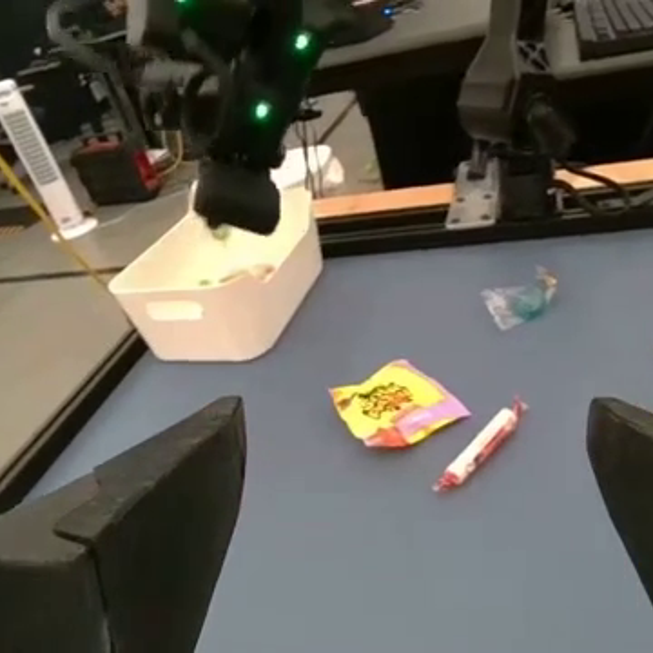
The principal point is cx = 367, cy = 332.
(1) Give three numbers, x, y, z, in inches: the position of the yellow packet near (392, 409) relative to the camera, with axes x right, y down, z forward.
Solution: [0.7, 2.1, 16.0]
